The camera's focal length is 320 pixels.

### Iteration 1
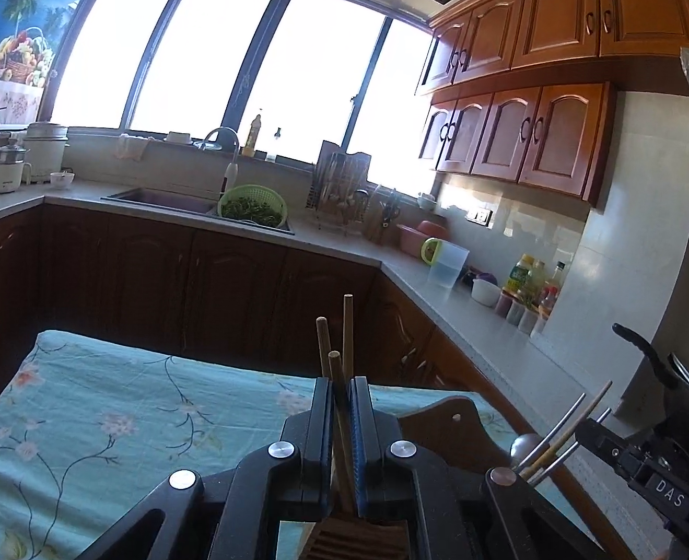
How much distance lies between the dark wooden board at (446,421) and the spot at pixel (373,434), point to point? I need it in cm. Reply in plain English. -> Best guess: 12.2 centimeters.

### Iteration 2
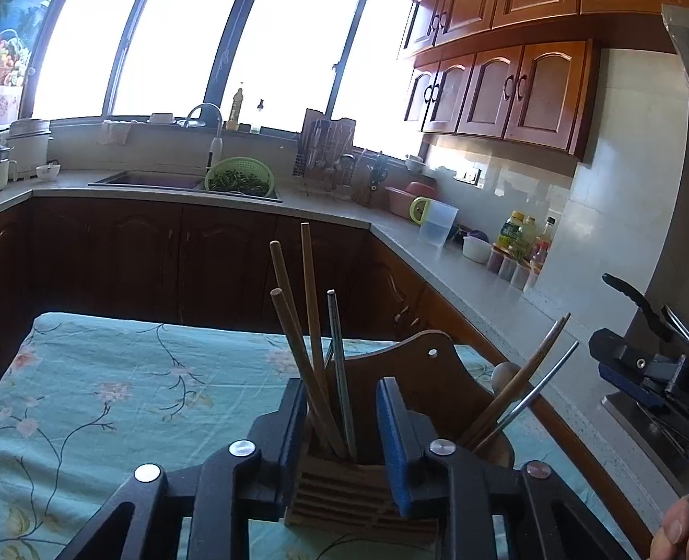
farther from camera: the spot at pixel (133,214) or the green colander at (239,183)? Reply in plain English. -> That would be the green colander at (239,183).
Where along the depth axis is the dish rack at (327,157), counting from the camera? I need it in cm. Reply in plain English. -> 152.8 centimeters.

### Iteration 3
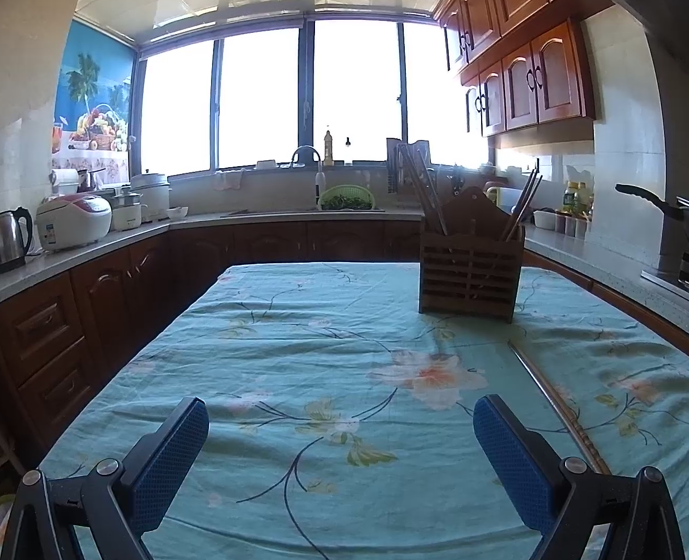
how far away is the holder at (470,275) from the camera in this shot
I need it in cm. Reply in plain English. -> It's roughly 44.5 centimeters from the lens.
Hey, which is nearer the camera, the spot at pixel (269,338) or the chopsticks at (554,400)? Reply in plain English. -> The chopsticks at (554,400), I think.
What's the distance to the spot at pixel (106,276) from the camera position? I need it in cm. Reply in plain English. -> Looks like 101.2 centimeters.
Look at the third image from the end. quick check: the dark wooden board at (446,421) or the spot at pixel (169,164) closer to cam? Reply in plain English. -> Pretty sure it's the dark wooden board at (446,421).
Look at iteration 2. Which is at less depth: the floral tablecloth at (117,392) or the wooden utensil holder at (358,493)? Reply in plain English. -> The wooden utensil holder is nearer.
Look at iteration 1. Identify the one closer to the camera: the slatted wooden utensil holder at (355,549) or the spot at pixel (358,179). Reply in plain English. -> The nearer one is the slatted wooden utensil holder at (355,549).
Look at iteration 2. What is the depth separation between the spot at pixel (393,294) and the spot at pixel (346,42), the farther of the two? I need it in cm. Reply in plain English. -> by 45.6 centimeters
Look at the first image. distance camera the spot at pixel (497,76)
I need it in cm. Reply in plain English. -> About 105.3 centimeters.
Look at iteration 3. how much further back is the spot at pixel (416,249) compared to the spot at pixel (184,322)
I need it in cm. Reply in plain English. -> The spot at pixel (416,249) sits 110.9 centimeters further back.
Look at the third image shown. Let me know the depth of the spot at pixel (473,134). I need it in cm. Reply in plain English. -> 189.6 centimeters, roughly.
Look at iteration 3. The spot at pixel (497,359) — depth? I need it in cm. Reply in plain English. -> Close to 34.1 centimeters.
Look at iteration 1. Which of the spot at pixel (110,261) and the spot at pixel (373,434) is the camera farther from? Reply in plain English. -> The farther one is the spot at pixel (110,261).
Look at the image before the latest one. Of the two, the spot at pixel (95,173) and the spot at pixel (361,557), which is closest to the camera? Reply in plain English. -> The spot at pixel (361,557) is closer to the camera.
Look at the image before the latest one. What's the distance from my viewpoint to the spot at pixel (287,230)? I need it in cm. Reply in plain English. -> 118.7 centimeters from the camera.
